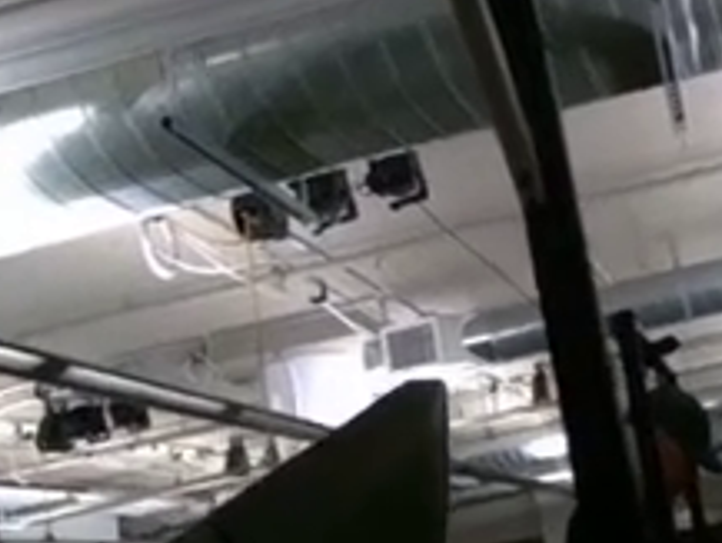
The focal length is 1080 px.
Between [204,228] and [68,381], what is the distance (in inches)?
37.66

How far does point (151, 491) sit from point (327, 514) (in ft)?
22.73

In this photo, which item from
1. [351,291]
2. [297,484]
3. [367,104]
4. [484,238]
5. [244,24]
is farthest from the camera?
[351,291]

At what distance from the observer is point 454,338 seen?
5946mm

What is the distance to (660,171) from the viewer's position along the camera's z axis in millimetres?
4601

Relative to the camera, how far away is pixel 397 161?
12.841 feet

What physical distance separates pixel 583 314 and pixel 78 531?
6.68m

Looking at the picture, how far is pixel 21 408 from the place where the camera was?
272.24 inches

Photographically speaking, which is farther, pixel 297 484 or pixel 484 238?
pixel 484 238

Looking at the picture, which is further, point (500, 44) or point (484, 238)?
point (484, 238)

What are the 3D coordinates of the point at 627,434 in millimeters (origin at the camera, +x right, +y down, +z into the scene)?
(177, 109, 703)

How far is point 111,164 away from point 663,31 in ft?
5.03

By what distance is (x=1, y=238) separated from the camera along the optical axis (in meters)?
3.40

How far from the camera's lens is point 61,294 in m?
5.09

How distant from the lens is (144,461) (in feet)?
22.43

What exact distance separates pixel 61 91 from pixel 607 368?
246.6cm

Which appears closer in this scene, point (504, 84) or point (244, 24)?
point (504, 84)

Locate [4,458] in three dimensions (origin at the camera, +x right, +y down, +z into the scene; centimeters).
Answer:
(-203.6, 109.2, 694.3)

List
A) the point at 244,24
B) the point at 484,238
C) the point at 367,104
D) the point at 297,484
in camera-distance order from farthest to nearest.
the point at 484,238
the point at 367,104
the point at 244,24
the point at 297,484

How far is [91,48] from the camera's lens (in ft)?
8.39

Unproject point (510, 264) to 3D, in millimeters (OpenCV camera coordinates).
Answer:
(764, -35, 5411)

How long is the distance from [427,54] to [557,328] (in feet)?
7.03

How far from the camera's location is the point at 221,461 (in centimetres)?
671.2
